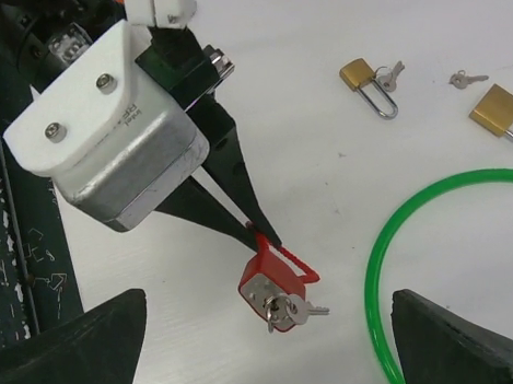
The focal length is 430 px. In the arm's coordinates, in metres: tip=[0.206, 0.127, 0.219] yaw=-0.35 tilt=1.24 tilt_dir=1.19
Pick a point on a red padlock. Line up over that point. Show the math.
Red padlock: pixel (270, 278)
Where the gripper would land: (251, 365)
Gap right in the picture ≈ 0.003 m
Gap up in the picture ≈ 0.023 m
Picture right, in the arm's axes = (cos(yaw), sin(yaw)) = (cos(-0.35), sin(-0.35)) = (0.939, -0.343)
Picture up, in the arm's axes = (-sin(yaw), cos(yaw)) = (0.343, 0.939)
Move = gap right × picture right + gap up × picture up = 0.003 × (0.939, -0.343) + 0.023 × (0.343, 0.939) = (0.011, 0.021) m
Target = tip + move = (0.206, 0.127) + (0.011, 0.021) = (0.217, 0.148) m
Length of the move = √(0.011² + 0.021²) = 0.024 m
Already lined up (within 0.02 m)? 0.024 ≥ 0.02, so no
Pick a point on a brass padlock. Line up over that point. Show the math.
Brass padlock: pixel (499, 108)
Where the gripper would land: (251, 365)
Gap right in the picture ≈ 0.248 m
Gap up in the picture ≈ 0.251 m
Picture right, in the arm's axes = (cos(yaw), sin(yaw)) = (cos(-0.35), sin(-0.35)) = (0.939, -0.343)
Picture up, in the arm's axes = (-sin(yaw), cos(yaw)) = (0.343, 0.939)
Move = gap right × picture right + gap up × picture up = 0.248 × (0.939, -0.343) + 0.251 × (0.343, 0.939) = (0.319, 0.151) m
Target = tip + move = (0.206, 0.127) + (0.319, 0.151) = (0.525, 0.278) m
Length of the move = √(0.319² + 0.151²) = 0.353 m
Already lined up (within 0.02 m)? 0.353 ≥ 0.02, so no
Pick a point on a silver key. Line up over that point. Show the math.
Silver key: pixel (459, 79)
Where the gripper would land: (251, 365)
Gap right in the picture ≈ 0.219 m
Gap up in the picture ≈ 0.297 m
Picture right, in the arm's axes = (cos(yaw), sin(yaw)) = (cos(-0.35), sin(-0.35)) = (0.939, -0.343)
Picture up, in the arm's axes = (-sin(yaw), cos(yaw)) = (0.343, 0.939)
Move = gap right × picture right + gap up × picture up = 0.219 × (0.939, -0.343) + 0.297 × (0.343, 0.939) = (0.308, 0.204) m
Target = tip + move = (0.206, 0.127) + (0.308, 0.204) = (0.514, 0.331) m
Length of the move = √(0.308² + 0.204²) = 0.369 m
Already lined up (within 0.02 m)? 0.369 ≥ 0.02, so no
